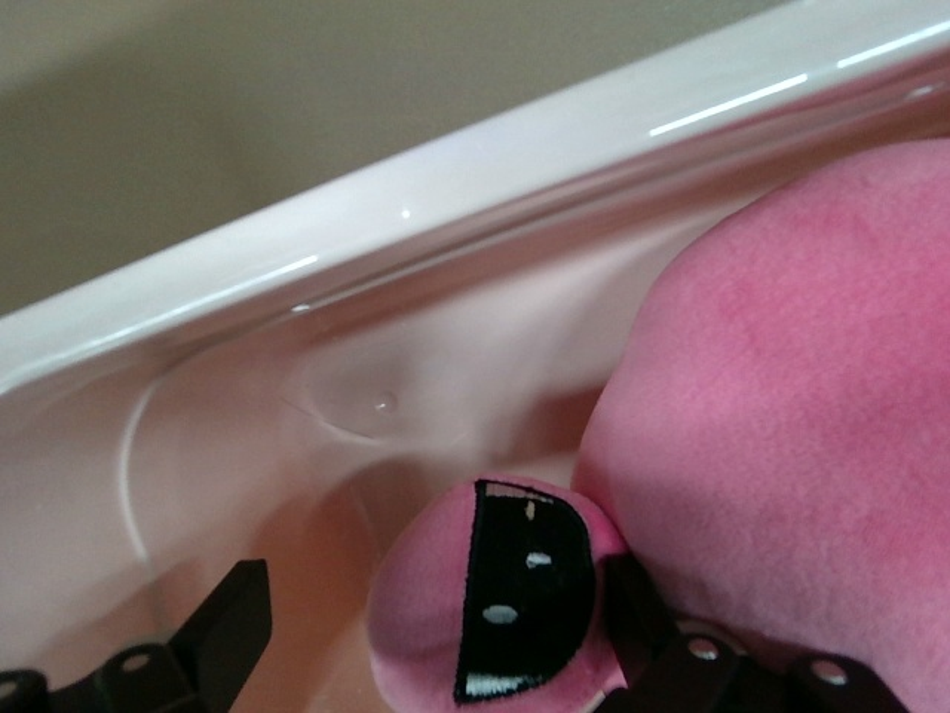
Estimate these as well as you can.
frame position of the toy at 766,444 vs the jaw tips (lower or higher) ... higher
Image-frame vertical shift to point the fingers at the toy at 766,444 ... up
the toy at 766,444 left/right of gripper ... right
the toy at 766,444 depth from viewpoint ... 11.8 cm
